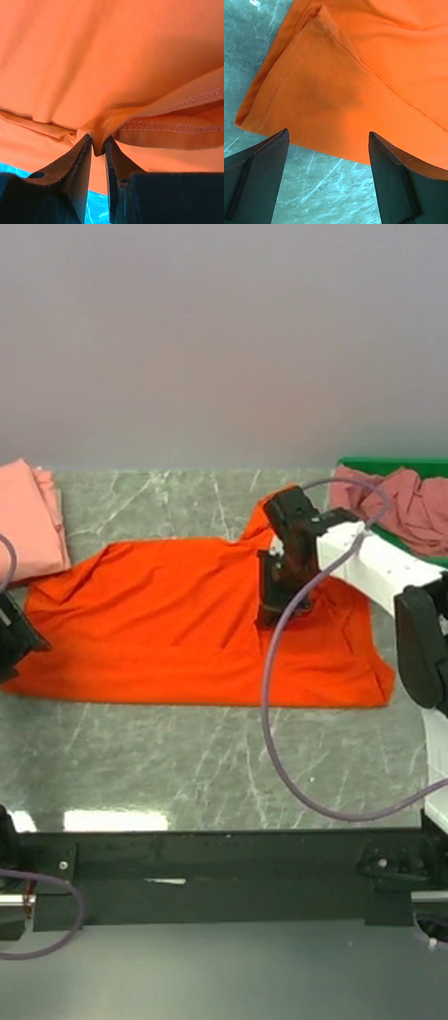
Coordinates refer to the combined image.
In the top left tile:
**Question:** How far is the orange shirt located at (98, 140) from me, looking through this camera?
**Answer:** 0.143 m.

